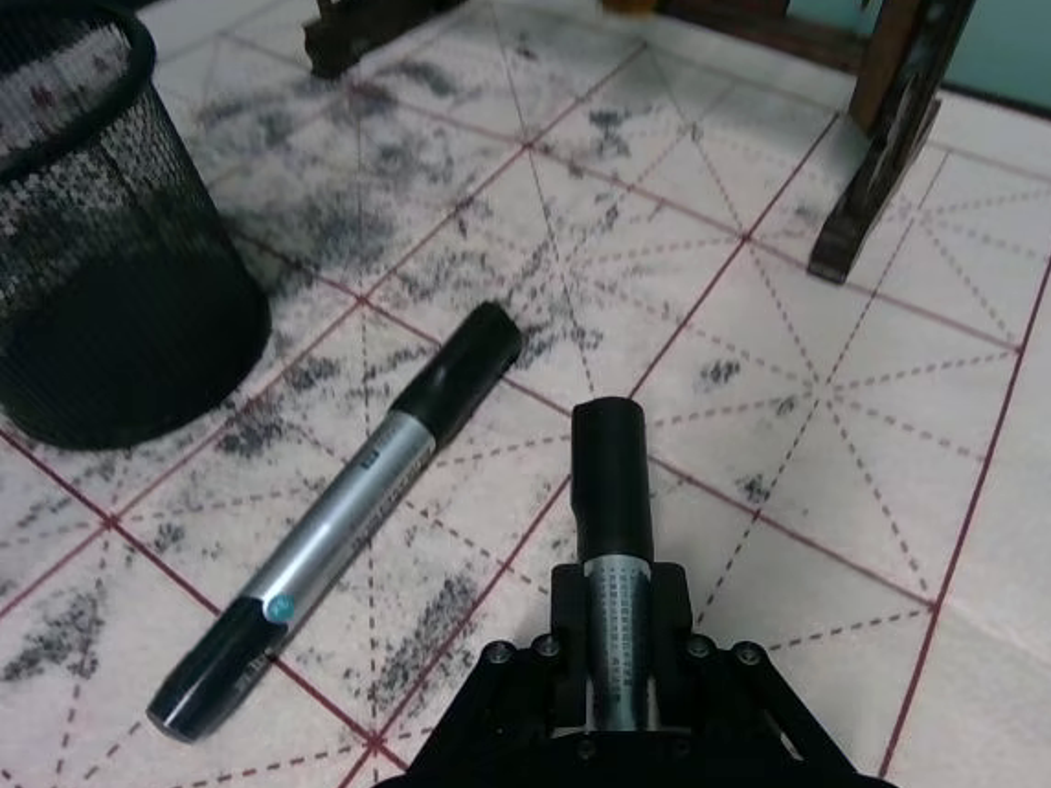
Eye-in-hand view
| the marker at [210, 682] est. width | 1.6 centimetres. |
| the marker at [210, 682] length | 13.5 centimetres. |
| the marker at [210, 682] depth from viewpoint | 16.2 centimetres. |
